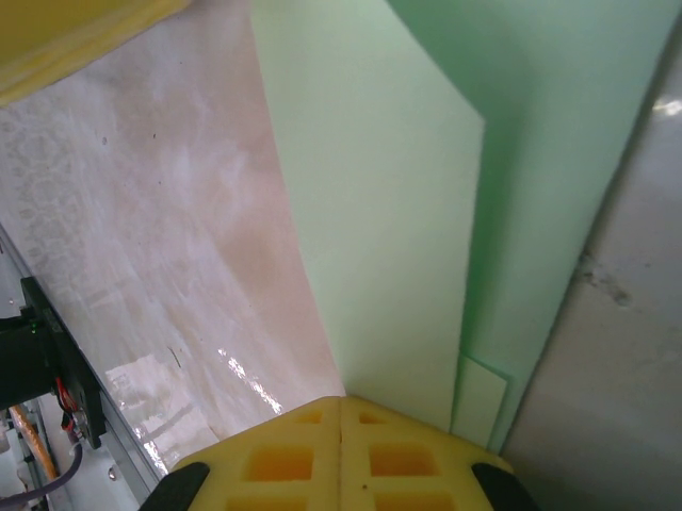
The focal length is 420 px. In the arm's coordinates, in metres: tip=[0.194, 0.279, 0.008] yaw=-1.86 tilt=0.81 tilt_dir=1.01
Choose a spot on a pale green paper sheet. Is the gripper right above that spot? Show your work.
Pale green paper sheet: pixel (377, 135)
Spot straight below the gripper: (348, 415)
Offset right in the picture ~ 0.008 m
Offset up in the picture ~ 0.060 m
Picture right, in the arm's axes = (cos(yaw), sin(yaw)) = (cos(-1.86), sin(-1.86)) = (-0.285, -0.958)
Picture up, in the arm's axes = (-sin(yaw), cos(yaw)) = (0.958, -0.285)
Move = offset right * picture right + offset up * picture up = 0.008 * (-0.285, -0.958) + 0.060 * (0.958, -0.285) = (0.055, -0.025) m
Target = tip + move = (0.194, 0.279) + (0.055, -0.025) = (0.249, 0.254) m
Distance to move = sqrt(0.055**2 + (-0.025)**2) = 0.060 m
Lined up (within 0.02 m)? 0.060 >= 0.02, so no
